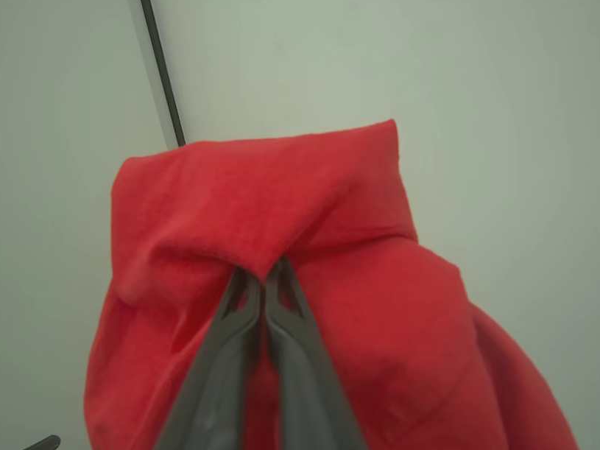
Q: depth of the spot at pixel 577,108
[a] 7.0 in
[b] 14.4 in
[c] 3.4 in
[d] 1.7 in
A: [b] 14.4 in
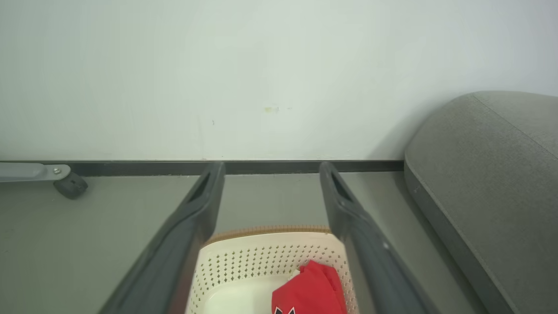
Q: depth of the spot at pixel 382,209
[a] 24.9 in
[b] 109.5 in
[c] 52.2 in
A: [a] 24.9 in
